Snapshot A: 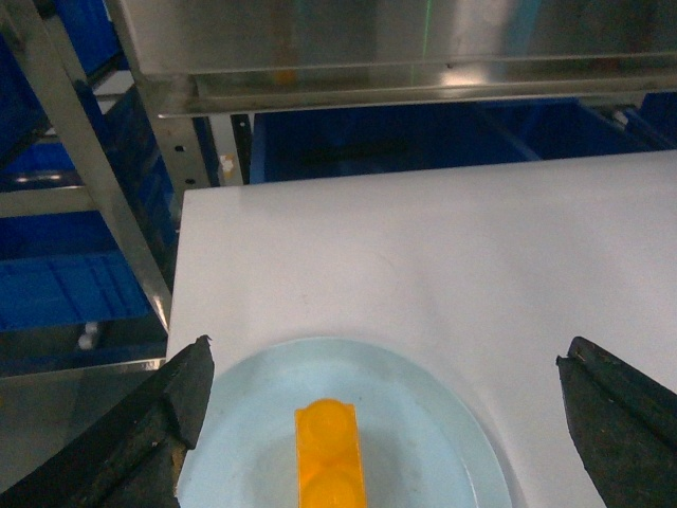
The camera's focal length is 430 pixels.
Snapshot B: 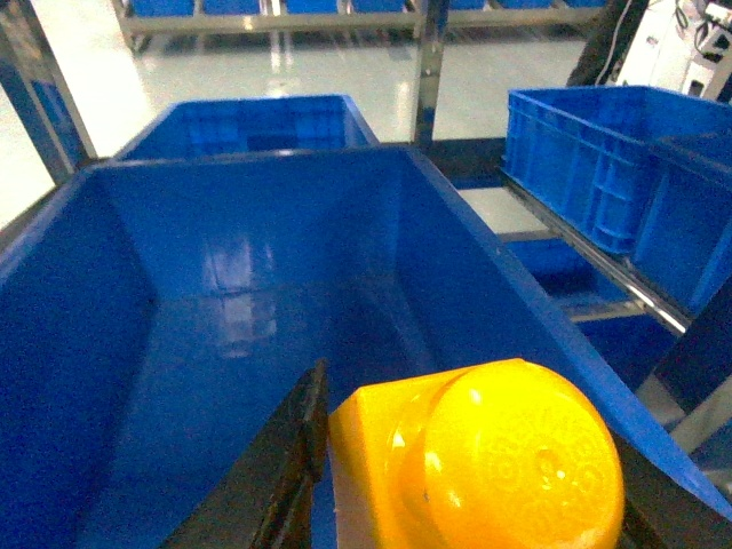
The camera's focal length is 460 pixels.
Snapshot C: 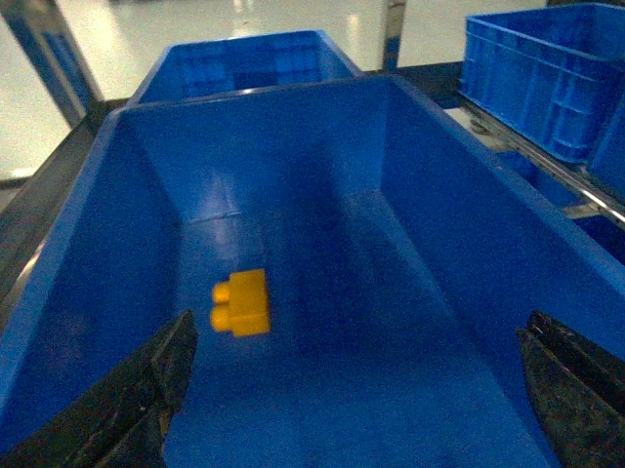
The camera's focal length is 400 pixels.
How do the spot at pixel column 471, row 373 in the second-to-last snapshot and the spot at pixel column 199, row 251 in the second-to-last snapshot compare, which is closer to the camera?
The spot at pixel column 471, row 373 in the second-to-last snapshot.
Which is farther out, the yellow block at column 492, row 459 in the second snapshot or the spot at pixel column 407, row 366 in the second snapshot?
The spot at pixel column 407, row 366 in the second snapshot.
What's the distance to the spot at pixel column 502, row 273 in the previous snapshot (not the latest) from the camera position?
0.311 meters.
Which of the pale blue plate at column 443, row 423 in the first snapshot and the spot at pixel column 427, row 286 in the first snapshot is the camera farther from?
The spot at pixel column 427, row 286 in the first snapshot.
